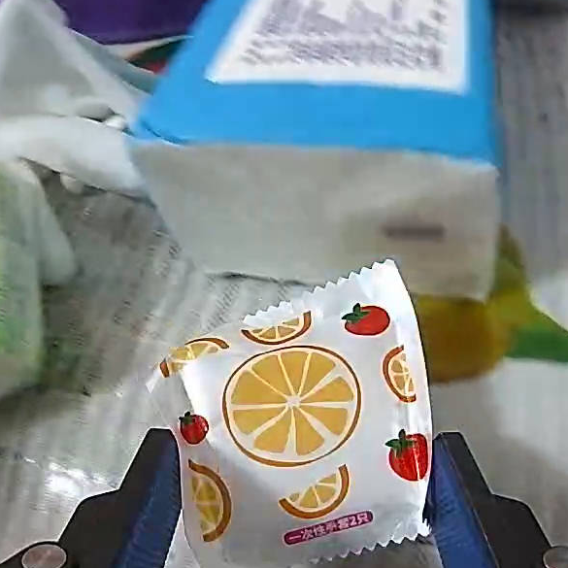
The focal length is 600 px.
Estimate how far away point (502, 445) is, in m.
0.136
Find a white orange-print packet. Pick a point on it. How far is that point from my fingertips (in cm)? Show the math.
Where the fingertips would meet: at (311, 457), depth ≈ 12.9 cm
White orange-print packet: at (301, 422), depth ≈ 11.9 cm
Ahead = object depth - fingertip depth = 11.9 - 12.9 = -1.0 cm
Right of the fingertips ≈ -0.2 cm
Down from the fingertips ≈ -1.0 cm
Distance = √(ahead² + right² + down²) = √((-1.0)² + (-0.2)² + (-1.0)²) = 1.4 cm
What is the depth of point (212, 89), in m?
0.141
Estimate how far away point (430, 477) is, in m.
0.112
